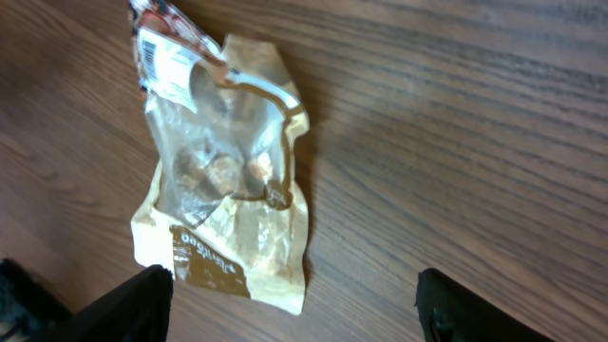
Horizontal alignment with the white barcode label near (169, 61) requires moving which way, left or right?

It's left for the white barcode label near (169, 61).

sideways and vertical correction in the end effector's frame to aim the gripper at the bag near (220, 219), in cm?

It's 5.5 centimetres to the left and 4.7 centimetres down in the gripper's frame.

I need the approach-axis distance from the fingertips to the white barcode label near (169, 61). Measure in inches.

About 4.4 inches along the axis.

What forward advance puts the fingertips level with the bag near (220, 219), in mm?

The bag near (220, 219) is 104 millimetres ahead.

